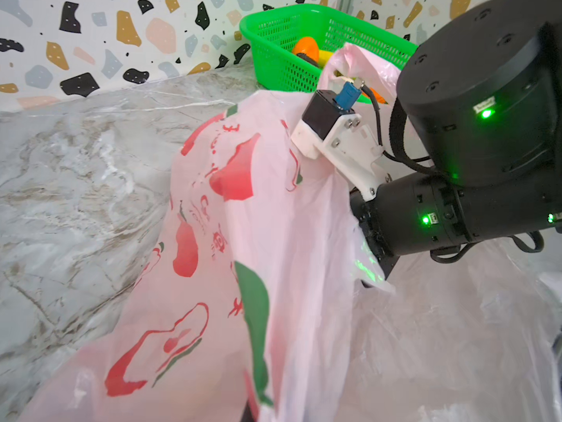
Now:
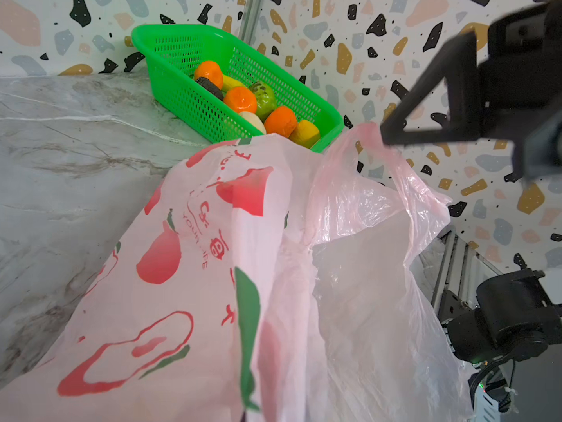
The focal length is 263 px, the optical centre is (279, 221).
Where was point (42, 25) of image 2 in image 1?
[177, 34]
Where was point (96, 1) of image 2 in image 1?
[213, 4]
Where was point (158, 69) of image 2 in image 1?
[262, 51]
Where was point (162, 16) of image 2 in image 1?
[264, 5]
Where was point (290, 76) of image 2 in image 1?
[391, 36]
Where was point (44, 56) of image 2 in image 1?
[178, 60]
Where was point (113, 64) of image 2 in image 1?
[225, 59]
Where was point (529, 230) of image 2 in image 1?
out of view
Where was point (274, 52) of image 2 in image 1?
[374, 17]
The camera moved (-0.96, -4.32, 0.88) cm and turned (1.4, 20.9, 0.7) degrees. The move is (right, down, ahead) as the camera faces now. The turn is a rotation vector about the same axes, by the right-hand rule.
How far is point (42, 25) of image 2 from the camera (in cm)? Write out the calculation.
Same point in image 1: (177, 34)
Lens distortion: small, but non-square pixels can throw off triangulation
Depth by eye ≈ 41.3 cm
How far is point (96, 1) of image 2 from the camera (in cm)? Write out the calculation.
Same point in image 1: (213, 4)
Lens distortion: small, but non-square pixels can throw off triangulation
Depth by eye ≈ 44.7 cm
